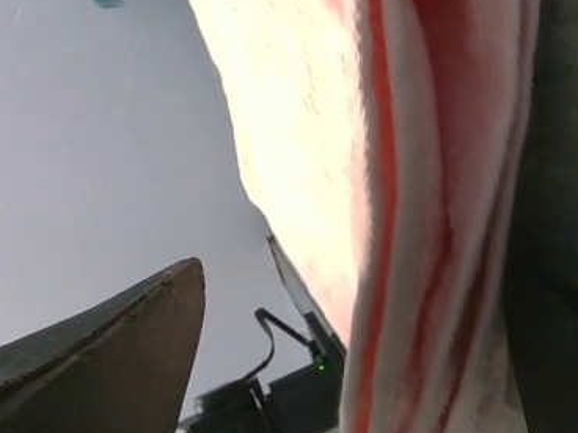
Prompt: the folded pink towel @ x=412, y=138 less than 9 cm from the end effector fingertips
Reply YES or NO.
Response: YES

